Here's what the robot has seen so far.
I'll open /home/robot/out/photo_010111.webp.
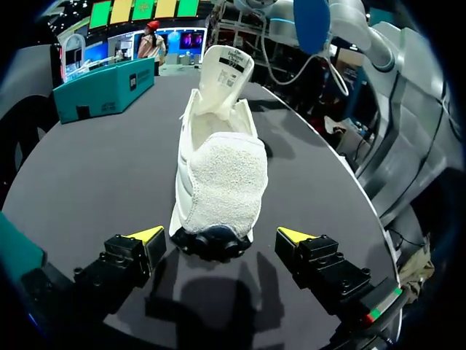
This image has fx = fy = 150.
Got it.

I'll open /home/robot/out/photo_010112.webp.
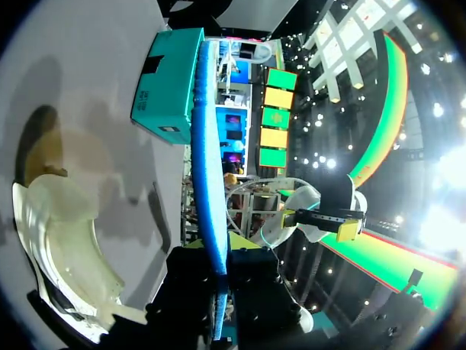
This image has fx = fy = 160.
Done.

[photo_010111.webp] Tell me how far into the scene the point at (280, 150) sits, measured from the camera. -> 31.6 cm
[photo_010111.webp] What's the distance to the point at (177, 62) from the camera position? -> 446.4 cm
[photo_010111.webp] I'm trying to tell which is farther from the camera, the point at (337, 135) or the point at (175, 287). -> the point at (337, 135)
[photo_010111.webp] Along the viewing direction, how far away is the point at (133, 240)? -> 6.6 cm
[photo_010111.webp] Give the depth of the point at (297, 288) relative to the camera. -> 12.7 cm
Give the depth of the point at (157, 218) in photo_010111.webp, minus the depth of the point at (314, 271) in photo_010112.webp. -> -426.1 cm
